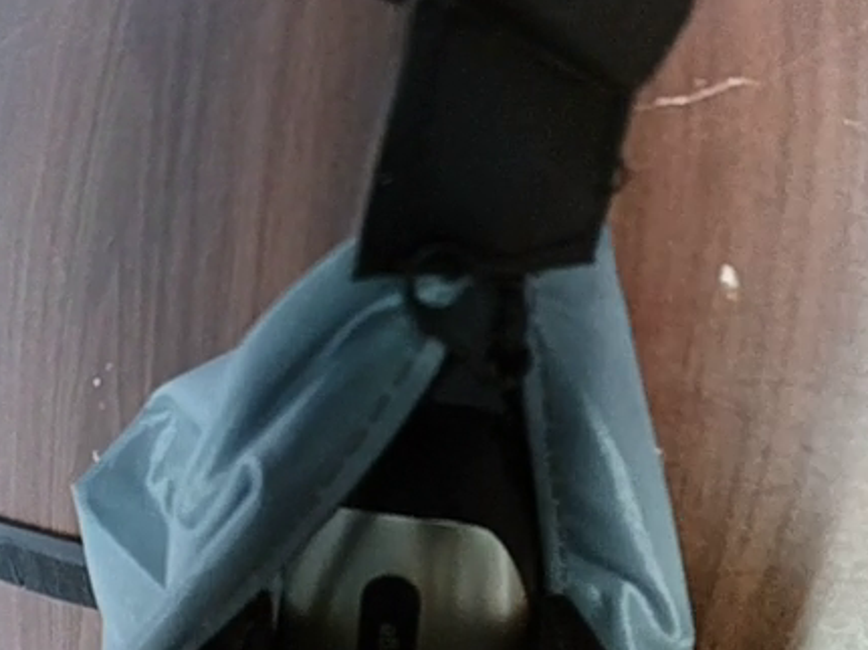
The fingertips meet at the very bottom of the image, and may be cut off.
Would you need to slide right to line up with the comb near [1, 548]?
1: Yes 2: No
2

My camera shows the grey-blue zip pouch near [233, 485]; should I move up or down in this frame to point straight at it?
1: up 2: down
1

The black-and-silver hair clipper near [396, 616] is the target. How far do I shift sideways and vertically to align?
0.000 m left, 0.018 m up

